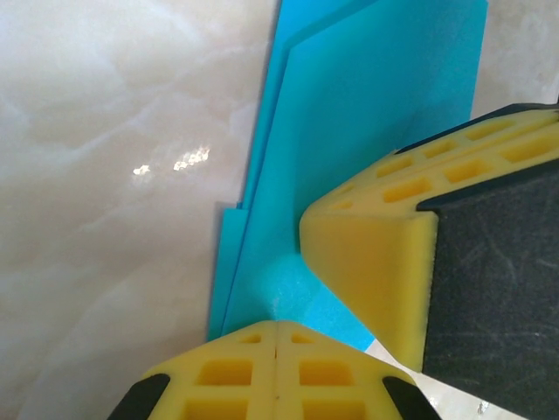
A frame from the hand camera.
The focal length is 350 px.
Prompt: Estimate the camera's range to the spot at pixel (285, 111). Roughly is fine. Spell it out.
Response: nine centimetres

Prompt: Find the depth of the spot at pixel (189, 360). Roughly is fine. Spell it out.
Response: seven centimetres

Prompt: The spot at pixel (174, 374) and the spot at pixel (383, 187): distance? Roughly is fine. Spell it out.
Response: six centimetres

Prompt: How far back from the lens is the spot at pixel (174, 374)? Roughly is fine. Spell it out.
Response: six centimetres

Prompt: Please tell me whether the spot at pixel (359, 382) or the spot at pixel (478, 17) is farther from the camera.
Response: the spot at pixel (478, 17)

